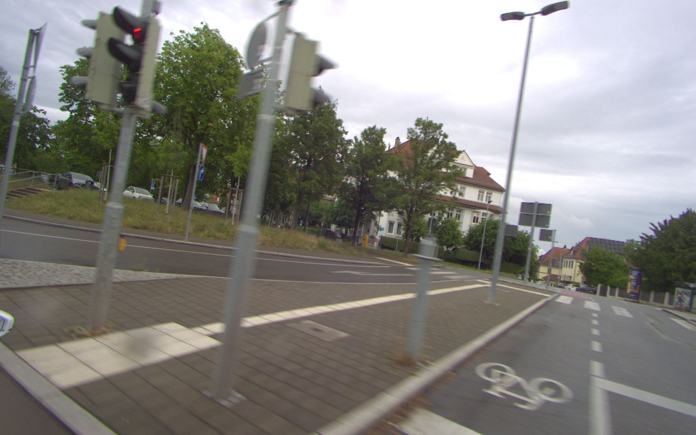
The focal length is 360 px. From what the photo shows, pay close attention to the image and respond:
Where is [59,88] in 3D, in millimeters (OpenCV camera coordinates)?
(-19940, -9187, 24567)

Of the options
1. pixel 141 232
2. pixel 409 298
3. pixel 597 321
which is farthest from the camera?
pixel 141 232

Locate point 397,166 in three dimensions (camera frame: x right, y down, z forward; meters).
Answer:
(3.39, -4.11, 25.21)

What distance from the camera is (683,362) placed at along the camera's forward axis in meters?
6.76

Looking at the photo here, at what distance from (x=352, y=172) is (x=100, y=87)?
23627 millimetres

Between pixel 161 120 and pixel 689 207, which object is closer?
pixel 161 120

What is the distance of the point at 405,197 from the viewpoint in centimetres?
2120

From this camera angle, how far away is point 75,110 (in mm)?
25338

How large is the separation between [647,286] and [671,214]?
10.5m

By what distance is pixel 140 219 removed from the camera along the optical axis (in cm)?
1641

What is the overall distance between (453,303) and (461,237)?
37.2 meters

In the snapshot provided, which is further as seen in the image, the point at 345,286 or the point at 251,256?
the point at 345,286

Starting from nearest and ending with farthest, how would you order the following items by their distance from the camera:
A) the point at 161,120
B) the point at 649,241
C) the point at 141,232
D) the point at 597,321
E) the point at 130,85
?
the point at 130,85 < the point at 597,321 < the point at 141,232 < the point at 161,120 < the point at 649,241

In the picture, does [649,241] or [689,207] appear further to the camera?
[649,241]

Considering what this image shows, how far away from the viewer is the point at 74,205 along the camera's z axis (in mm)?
17485

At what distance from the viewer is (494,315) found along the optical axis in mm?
8006

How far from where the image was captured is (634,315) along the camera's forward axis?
44.8ft

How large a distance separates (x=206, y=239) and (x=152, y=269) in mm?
7872

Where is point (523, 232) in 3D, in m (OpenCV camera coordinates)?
(23.64, 0.75, 48.64)

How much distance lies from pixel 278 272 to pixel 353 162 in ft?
50.2

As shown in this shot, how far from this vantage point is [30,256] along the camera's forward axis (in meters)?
7.40

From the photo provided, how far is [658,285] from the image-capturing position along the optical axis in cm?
4274

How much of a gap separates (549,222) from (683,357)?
13.4 metres
